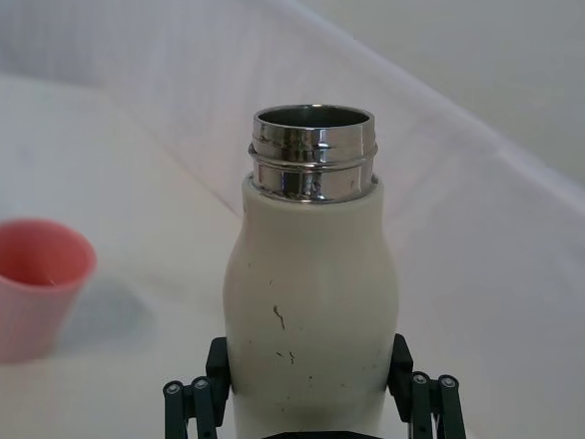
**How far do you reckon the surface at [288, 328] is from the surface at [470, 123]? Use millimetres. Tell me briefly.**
401 mm or so.

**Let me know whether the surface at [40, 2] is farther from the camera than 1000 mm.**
no

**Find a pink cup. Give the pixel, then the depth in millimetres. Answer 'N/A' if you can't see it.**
[29, 288], 228 mm

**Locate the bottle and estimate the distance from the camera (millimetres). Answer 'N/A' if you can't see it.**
[309, 306], 121 mm

